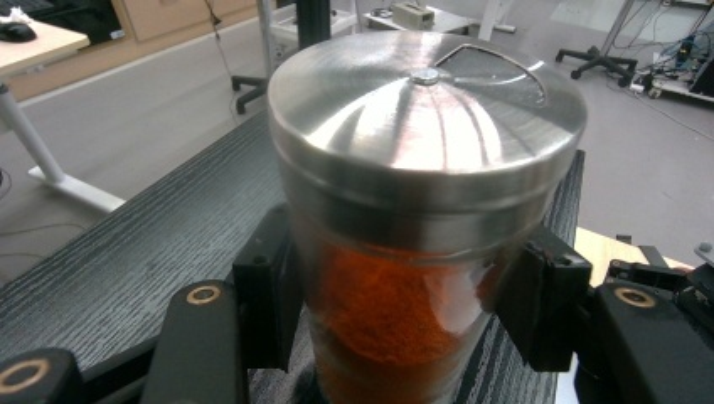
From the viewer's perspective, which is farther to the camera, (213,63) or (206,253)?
(213,63)

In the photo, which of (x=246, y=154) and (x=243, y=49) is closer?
(x=246, y=154)

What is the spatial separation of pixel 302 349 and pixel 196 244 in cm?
7.7

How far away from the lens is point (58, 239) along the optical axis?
4.021 feet

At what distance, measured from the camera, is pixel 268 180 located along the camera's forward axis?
197mm

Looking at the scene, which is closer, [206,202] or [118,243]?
[118,243]

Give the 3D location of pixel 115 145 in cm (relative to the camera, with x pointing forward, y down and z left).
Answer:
(165.8, -26.0, 110.5)

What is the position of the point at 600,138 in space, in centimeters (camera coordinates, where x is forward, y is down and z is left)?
(189.5, -33.3, -126.9)

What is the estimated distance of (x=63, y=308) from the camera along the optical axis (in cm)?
13.9

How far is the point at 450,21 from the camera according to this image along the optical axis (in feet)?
9.302

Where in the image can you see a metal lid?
(425, 101)

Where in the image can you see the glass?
(388,320)

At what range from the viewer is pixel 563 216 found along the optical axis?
7.76 inches

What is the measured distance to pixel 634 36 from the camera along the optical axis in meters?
2.749

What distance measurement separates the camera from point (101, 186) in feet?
4.823

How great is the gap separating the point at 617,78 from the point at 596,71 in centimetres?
13.5

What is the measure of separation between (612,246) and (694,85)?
249.0 cm

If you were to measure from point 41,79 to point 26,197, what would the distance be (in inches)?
35.59

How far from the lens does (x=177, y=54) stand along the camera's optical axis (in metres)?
2.374
